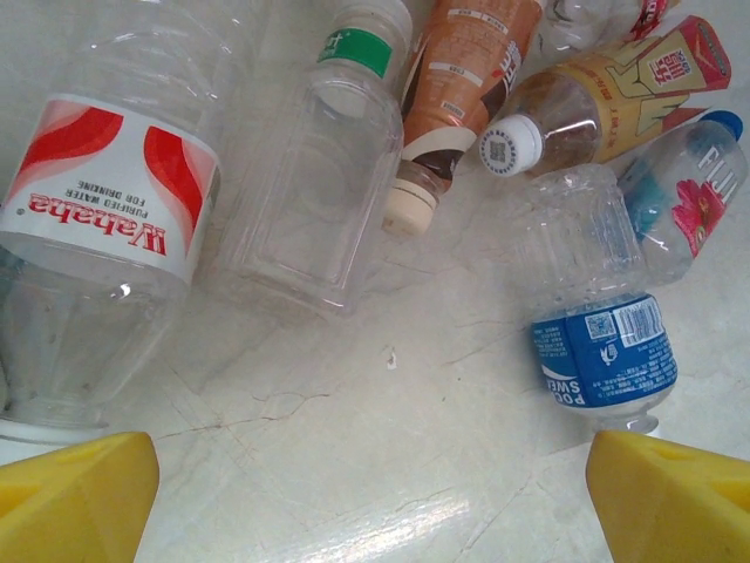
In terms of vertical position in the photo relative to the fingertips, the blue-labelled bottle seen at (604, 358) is further up.
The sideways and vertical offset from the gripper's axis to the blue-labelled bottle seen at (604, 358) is 11.3 cm to the right and 5.7 cm down.
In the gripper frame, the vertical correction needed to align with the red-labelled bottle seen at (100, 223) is 2.8 cm up.
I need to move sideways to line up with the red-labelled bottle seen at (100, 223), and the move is 8.3 cm to the left.
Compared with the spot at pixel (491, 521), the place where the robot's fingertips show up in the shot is higher.
